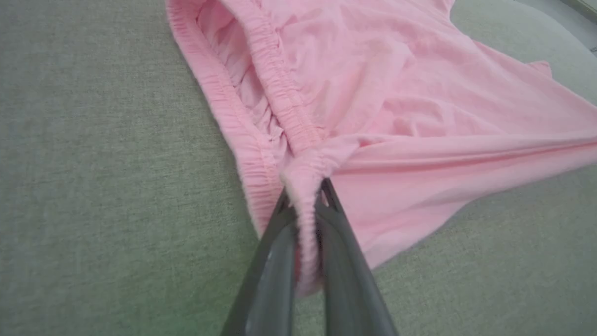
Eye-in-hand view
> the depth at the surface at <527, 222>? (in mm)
168 millimetres.
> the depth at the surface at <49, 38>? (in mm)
130 millimetres.
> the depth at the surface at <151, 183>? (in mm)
112 millimetres.
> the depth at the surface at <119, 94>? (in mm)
125 millimetres.
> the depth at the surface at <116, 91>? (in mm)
125 millimetres.
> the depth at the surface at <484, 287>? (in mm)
140 millimetres.
